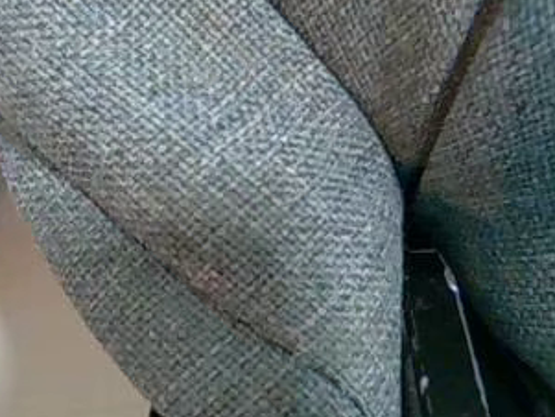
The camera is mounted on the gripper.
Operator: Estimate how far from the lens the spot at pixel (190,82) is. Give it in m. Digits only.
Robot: 0.063
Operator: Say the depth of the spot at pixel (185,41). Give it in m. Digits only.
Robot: 0.064
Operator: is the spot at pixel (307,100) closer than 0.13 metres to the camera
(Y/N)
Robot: Y.
